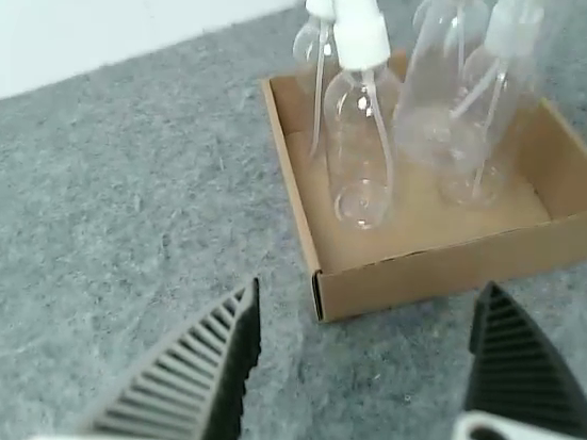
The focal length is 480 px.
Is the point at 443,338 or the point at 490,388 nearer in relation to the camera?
the point at 490,388

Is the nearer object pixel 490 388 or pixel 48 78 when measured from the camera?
pixel 490 388

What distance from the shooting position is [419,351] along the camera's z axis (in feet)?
0.768

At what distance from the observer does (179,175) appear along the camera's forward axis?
345mm

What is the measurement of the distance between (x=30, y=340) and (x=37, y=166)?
0.155m

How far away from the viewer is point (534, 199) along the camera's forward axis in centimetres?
29.6

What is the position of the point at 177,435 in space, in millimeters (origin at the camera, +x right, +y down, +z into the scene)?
(-19, 35, 79)

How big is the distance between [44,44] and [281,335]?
367 mm

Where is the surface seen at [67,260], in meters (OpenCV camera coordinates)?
(-0.141, 0.025, 0.307)

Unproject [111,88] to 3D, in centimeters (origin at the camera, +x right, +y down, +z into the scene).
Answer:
(-15.8, -11.4, 42.5)

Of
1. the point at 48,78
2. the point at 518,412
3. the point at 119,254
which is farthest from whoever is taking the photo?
the point at 48,78

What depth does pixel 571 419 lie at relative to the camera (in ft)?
0.250

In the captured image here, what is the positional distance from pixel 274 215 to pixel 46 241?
151mm

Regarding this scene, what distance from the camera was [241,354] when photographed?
106 millimetres

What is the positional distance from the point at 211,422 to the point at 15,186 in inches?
13.43

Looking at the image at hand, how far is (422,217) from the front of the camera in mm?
305

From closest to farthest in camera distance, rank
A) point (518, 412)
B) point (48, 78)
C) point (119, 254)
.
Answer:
point (518, 412) → point (119, 254) → point (48, 78)

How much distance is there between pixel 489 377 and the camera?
8.8 centimetres

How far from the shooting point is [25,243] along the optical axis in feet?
1.057

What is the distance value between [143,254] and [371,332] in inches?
5.85

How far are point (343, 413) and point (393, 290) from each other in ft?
0.207

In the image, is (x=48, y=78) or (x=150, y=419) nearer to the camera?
(x=150, y=419)

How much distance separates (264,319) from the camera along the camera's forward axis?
25.6 centimetres
